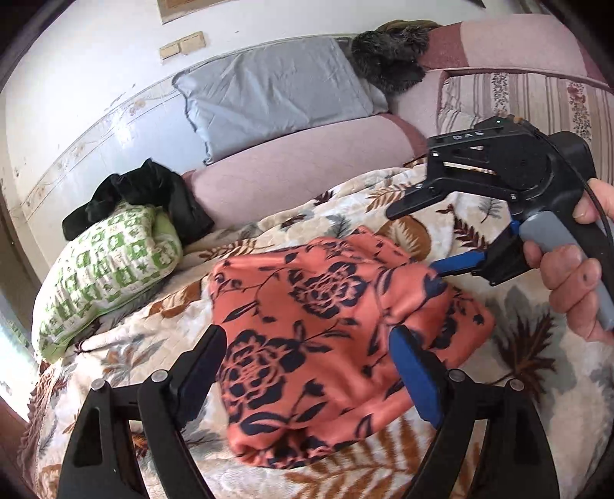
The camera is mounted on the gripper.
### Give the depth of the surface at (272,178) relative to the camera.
It's about 545 mm away.

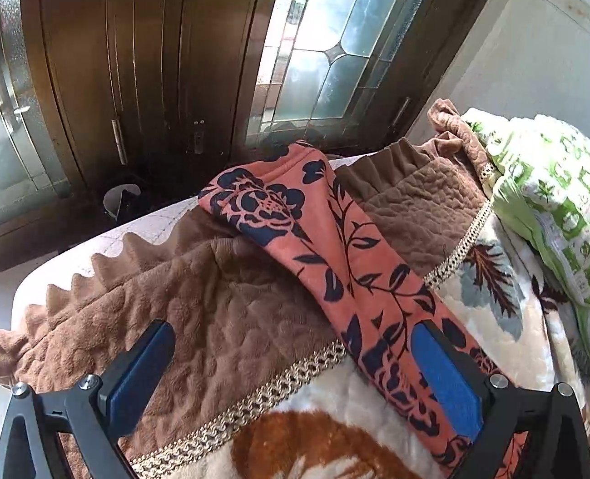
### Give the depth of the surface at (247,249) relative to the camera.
It's about 186 mm away.

